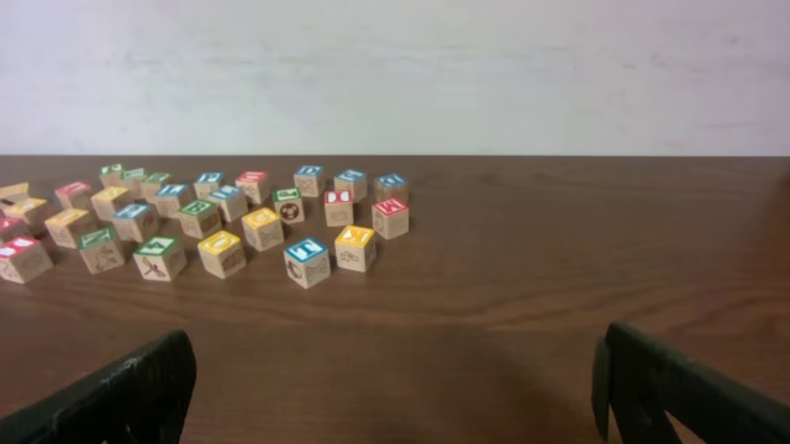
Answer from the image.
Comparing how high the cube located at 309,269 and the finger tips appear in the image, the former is higher.
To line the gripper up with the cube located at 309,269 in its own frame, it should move 2.9 inches to the left and 4.5 inches down.
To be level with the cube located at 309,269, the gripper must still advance 9.1 inches.
